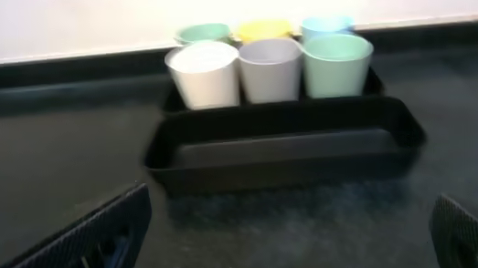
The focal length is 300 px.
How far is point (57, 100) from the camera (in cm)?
44.6
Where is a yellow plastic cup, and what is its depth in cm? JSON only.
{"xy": [266, 28], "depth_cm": 41.8}
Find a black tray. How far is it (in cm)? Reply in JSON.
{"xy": [374, 87], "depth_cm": 35.4}
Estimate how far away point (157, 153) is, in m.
0.296
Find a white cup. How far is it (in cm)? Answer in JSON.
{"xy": [201, 63], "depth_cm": 36.3}
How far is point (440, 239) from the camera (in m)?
0.091
